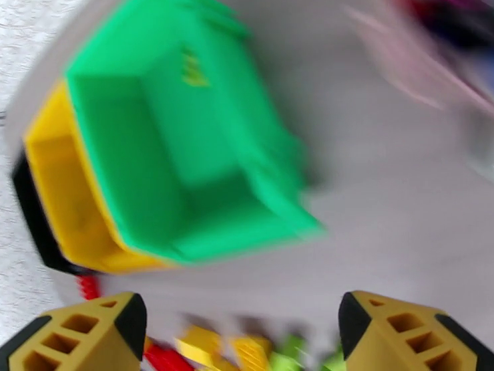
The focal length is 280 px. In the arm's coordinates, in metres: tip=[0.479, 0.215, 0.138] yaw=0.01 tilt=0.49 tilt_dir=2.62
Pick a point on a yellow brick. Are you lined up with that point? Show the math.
Yellow brick: pixel (197, 346)
Where the gripper would land: (306, 228)
Offset right in the picture: about -0.109 m
Offset up in the picture: about -0.179 m
Picture right, in the arm's axes = (cos(yaw), sin(yaw)) = (cos(0.01), sin(0.01)) = (1.000, 0.010)
Picture up, in the arm's axes = (-sin(yaw), cos(yaw)) = (-0.010, 1.000)
Move = offset right * picture right + offset up * picture up = -0.109 * (1.000, 0.010) + (-0.179) * (-0.010, 1.000) = (-0.107, -0.180) m
New position = tip + move = (0.479, 0.215) + (-0.107, -0.180) = (0.372, 0.035) m
Length of the move = sqrt((-0.107)^2 + (-0.180)^2) = 0.209 m
Lined up (within 0.02 m)? 0.209 >= 0.02, so no
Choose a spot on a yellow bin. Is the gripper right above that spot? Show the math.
Yellow bin: pixel (79, 217)
Where the gripper would land: (306, 228)
Offset right in the picture: about -0.230 m
Offset up in the picture: about -0.036 m (as if seen from straight overhead; perspective puts the point's pixel above the landing spot)
Picture right, in the arm's axes = (cos(yaw), sin(yaw)) = (cos(0.01), sin(0.01)) = (1.000, 0.010)
Picture up, in the arm's axes = (-sin(yaw), cos(yaw)) = (-0.010, 1.000)
Move = offset right * picture right + offset up * picture up = -0.230 * (1.000, 0.010) + (-0.036) * (-0.010, 1.000) = (-0.230, -0.038) m
New position = tip + move = (0.479, 0.215) + (-0.230, -0.038) = (0.249, 0.177) m
Length of the move = sqrt((-0.230)^2 + (-0.038)^2) = 0.233 m
Lined up (within 0.02 m)? 0.233 >= 0.02, so no
